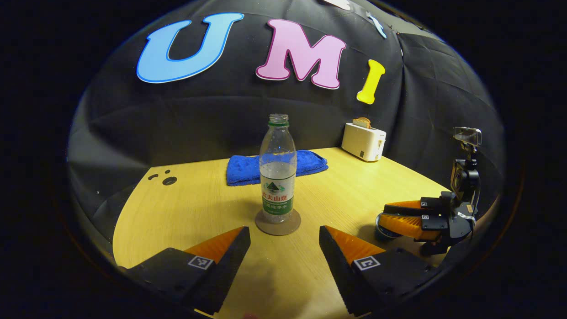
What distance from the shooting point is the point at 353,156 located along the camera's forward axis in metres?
0.667

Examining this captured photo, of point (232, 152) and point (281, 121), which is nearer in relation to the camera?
point (281, 121)

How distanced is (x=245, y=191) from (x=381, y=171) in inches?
21.31

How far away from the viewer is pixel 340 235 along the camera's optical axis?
10.8 cm

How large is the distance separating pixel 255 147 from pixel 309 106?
0.300 meters

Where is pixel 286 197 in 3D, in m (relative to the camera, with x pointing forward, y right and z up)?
(0.230, 0.005, -0.069)

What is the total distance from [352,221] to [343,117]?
1.914 feet

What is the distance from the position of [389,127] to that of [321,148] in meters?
0.525

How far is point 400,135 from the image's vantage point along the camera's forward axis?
0.743 m

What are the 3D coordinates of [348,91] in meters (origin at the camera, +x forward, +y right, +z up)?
(0.592, 0.316, 0.376)

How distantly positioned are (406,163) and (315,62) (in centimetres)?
99.2

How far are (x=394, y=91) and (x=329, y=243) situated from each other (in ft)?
3.304

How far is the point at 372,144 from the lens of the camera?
56.1cm

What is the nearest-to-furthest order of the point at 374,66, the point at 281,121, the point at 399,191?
1. the point at 281,121
2. the point at 399,191
3. the point at 374,66

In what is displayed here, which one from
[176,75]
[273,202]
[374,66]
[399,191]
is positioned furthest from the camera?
[374,66]

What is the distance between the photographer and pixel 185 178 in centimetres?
39.1

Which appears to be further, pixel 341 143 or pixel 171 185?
pixel 341 143

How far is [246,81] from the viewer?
423 millimetres

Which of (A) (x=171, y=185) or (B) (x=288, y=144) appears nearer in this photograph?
(B) (x=288, y=144)

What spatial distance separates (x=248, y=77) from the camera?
414mm

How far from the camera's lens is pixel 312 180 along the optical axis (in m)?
0.448

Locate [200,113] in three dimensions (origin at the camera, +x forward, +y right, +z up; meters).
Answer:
(0.424, -0.284, 0.182)

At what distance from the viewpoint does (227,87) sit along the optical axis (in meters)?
0.411
